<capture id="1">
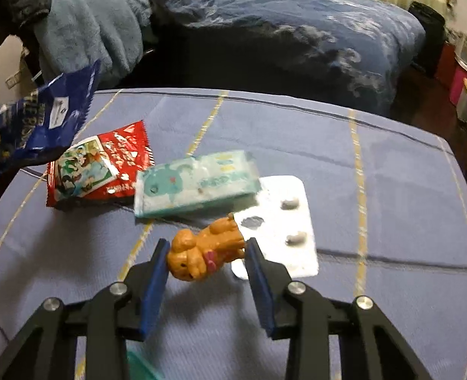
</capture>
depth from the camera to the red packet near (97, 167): 0.17 m
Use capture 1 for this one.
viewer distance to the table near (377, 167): 0.20 m
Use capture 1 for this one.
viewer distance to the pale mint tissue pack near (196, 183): 0.16 m
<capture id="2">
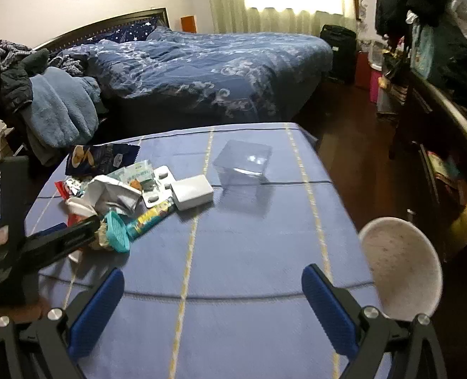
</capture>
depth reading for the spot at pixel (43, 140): 0.51 m
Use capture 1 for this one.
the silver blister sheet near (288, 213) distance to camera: 0.17 m
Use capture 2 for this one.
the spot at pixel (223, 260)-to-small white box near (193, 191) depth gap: 0.05 m
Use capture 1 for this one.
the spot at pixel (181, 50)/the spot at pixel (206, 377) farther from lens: The spot at pixel (181, 50)
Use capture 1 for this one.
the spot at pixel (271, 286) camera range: 0.08 m
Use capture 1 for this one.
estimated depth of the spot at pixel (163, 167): 0.18 m
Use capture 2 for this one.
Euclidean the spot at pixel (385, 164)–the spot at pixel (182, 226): 1.37 m
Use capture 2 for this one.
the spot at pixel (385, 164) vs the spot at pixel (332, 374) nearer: The spot at pixel (332, 374)
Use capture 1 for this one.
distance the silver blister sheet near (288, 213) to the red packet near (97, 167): 0.15 m
